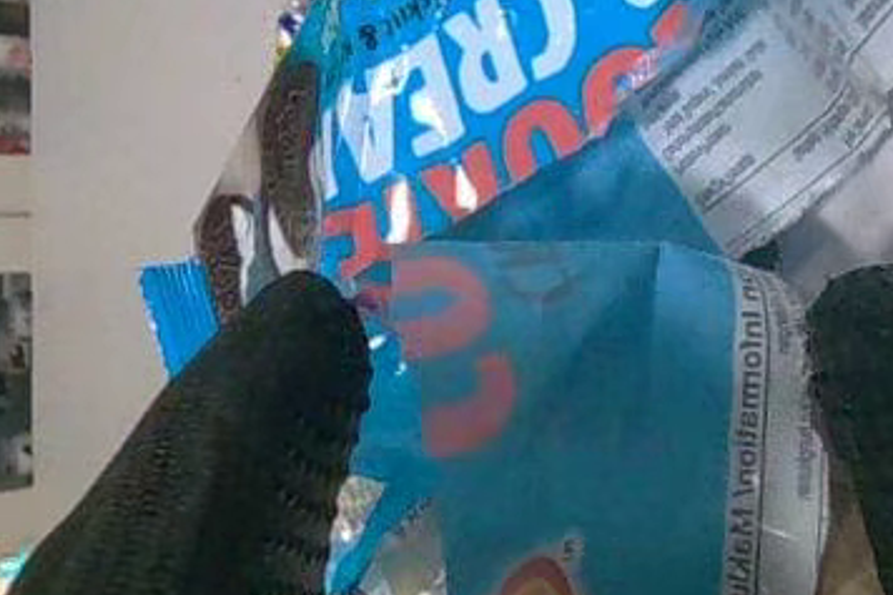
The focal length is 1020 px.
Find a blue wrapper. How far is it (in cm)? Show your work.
Position in the image: (553, 279)
Edges: (440, 547), (821, 547)
Apparent span = 821 − 440 = 381 px
True span ≈ 3.9 cm
Distance from the camera = focal length × true span ÷ apparent span = 1020 × 3.9 ÷ 381 = 10.4 cm
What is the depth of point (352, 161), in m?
0.153
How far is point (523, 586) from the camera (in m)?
0.104
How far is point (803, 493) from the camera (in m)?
0.105
